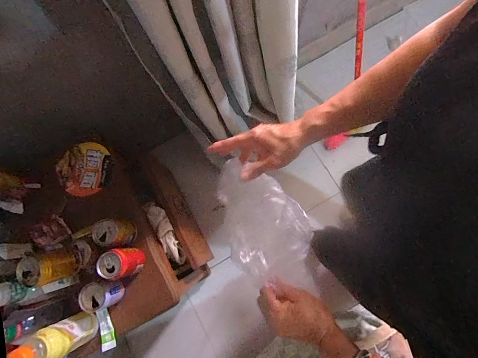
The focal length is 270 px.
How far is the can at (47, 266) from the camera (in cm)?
55.6
